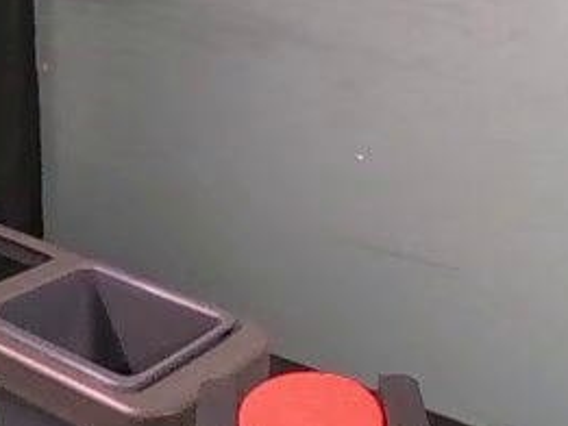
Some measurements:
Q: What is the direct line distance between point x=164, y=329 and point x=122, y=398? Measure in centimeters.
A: ~5.4 cm.
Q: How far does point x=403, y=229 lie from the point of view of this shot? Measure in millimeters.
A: ~832 mm.
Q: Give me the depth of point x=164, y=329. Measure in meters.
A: ~0.282 m.
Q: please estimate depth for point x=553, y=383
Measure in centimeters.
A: ~81.2 cm.
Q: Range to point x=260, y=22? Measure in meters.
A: ~0.832 m.
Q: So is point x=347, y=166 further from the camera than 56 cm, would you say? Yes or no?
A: Yes.
